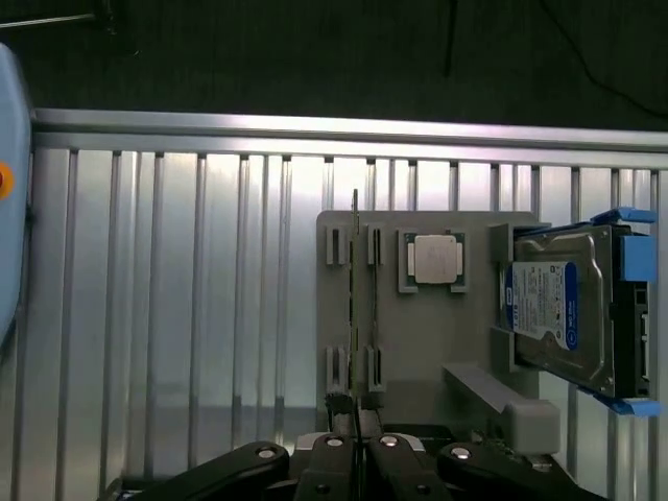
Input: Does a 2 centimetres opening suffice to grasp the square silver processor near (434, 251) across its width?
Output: no
